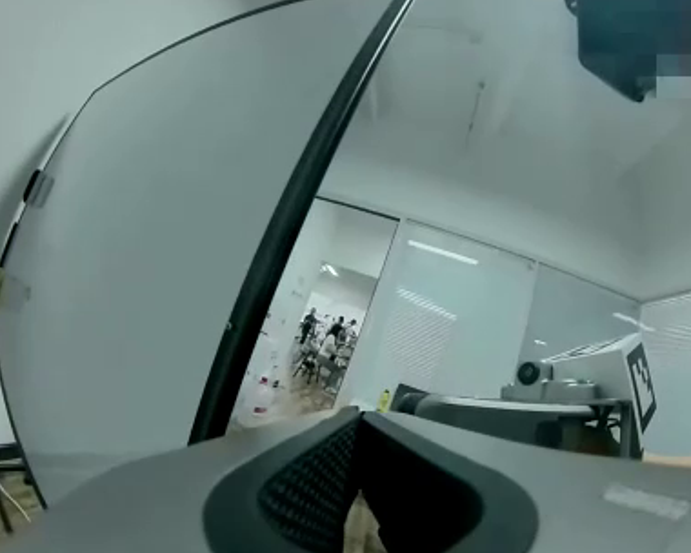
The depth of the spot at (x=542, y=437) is 4.1 in.
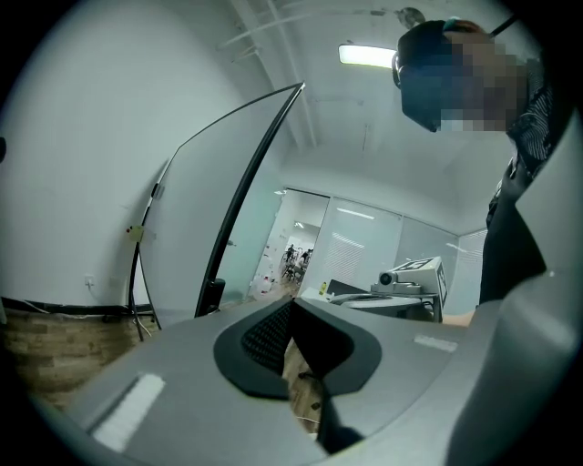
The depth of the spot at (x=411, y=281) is 5.8 in.
